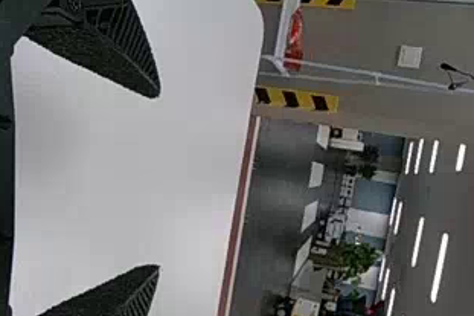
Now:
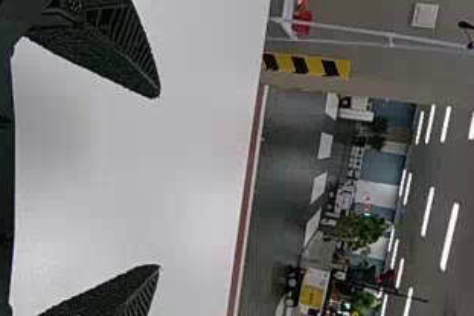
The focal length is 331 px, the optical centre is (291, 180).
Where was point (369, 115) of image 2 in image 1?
[360, 145]
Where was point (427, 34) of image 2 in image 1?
[411, 74]
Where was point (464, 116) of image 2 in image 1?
[451, 149]
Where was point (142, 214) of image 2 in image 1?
[131, 257]
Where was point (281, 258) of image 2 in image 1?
[270, 287]
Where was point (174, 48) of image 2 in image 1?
[168, 105]
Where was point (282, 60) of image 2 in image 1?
[274, 94]
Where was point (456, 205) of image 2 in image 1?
[445, 235]
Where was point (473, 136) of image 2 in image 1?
[460, 168]
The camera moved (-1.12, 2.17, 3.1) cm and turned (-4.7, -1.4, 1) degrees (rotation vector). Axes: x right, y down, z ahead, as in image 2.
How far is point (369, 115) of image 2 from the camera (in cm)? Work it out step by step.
In image 1: (360, 145)
Lens distortion: small
With the camera's turn undone = (360, 145) rotated by (4.7, 1.4, -1) degrees = (369, 116)
Parallax in y = 116 - 115 = 1 px, too small to triangulate
Estimated depth ~ 880.8 cm
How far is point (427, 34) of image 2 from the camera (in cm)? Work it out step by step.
In image 1: (411, 74)
Lens distortion: small
With the camera's turn undone = (411, 74) rotated by (4.7, 1.4, -1) degrees = (422, 40)
Parallax in y = 40 - 34 = 6 px, too small to triangulate
Estimated depth ~ 180.8 cm
